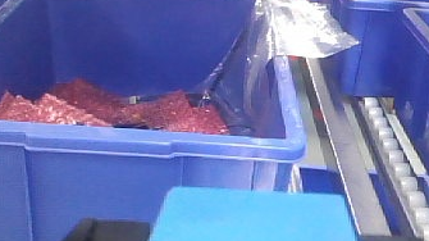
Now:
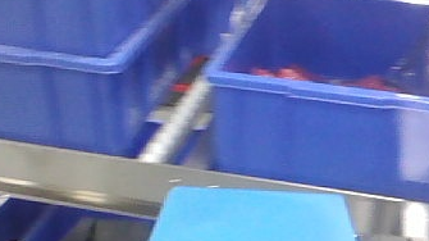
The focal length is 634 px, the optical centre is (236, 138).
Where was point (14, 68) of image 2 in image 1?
out of view
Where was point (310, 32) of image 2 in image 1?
[104, 33]
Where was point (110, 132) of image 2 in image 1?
out of view
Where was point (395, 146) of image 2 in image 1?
hidden
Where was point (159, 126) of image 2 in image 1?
out of view
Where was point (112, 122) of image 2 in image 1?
out of view
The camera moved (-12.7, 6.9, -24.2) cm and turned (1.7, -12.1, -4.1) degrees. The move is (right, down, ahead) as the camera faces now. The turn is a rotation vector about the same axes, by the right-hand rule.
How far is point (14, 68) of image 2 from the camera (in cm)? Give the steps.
Same point in image 1: out of view, so can't triangulate
Depth ≈ 88.4 cm
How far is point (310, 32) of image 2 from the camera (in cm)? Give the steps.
Same point in image 1: (104, 33)
Lens distortion: small
Without the rotation = (104, 33) rotated by (-1.7, 12.1, 4.1) degrees = (247, 50)
Parallax in x = 247 - 310 = -63 px
Pixels from centre = 247 - 236 = 11 px
Depth = (focal length × move right - pixels from centre × move ahead) / parallax = (634 × (-12.7) - 11 × (-24.2)) / (-63) = (-8051.8 - (-266.2)) / (-63) = -7785.6 / (-63) = 123.6 cm
